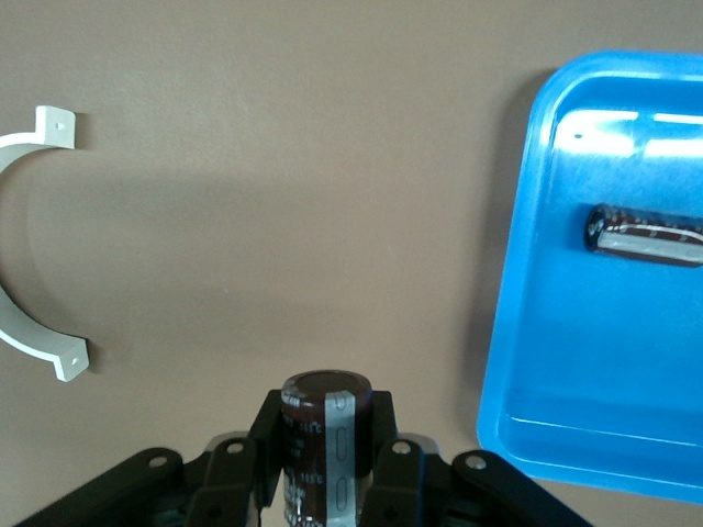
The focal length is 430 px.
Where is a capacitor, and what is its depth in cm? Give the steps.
Position in the image: (640, 235)
Edges: (641, 260), (649, 212)
Apparent span = √((649 - 641)² + (260 - 212)²) = 49 px
Physical span ≈ 2.8 cm
Depth = focal length · physical span / apparent span = 430 · 2.8 / 49 = 24.6 cm
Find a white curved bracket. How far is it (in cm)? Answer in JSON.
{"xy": [47, 345], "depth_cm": 32.4}
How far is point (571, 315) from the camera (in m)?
0.284
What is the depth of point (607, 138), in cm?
25.7
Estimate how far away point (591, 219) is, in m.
0.260
